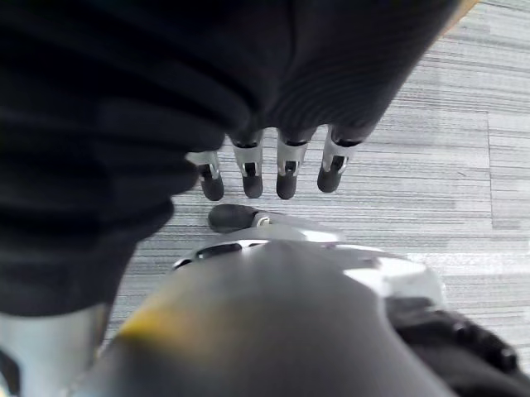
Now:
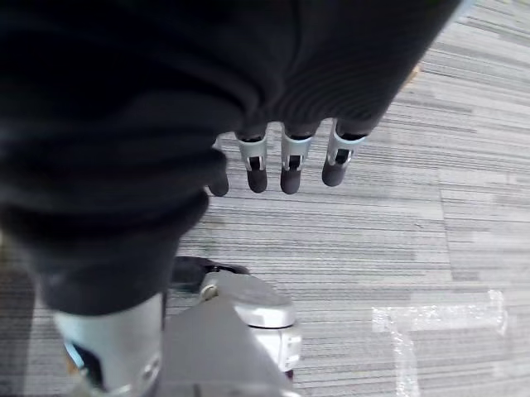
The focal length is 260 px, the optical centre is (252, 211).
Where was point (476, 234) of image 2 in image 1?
[522, 183]
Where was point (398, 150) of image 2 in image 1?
[447, 92]
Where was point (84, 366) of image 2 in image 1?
moved
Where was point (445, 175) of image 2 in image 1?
[495, 120]
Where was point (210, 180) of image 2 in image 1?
on the gripper
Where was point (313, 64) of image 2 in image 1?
on the gripper
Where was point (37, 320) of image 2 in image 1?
hidden
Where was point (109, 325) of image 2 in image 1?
moved
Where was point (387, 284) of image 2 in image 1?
[424, 231]
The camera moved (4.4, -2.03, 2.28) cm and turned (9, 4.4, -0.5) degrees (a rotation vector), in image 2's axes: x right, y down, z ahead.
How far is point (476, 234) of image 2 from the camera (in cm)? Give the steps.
In image 1: (522, 183)
Lens distortion: small
With the camera's turn undone = (522, 183) rotated by (-9, -4.4, 0.5) degrees = (483, 227)
Shift in x = 483 - 476 = 7 px, too small to triangulate
Estimated depth ≈ 70.7 cm
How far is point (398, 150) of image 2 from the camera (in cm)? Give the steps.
In image 1: (447, 92)
Lens distortion: small
With the camera's turn undone = (447, 92) rotated by (-9, -4.4, 0.5) degrees = (409, 144)
Shift in x = 409 - 398 = 11 px
Pixels from centre = 409 - 252 = 157 px
Depth = (focal length × move right - pixels from centre × move ahead) / shift = (260 × 4.4 - 157 × 2.28) / 11 = (1144 - 357.96) / 11 = 786.04 / 11 = 71.5 cm
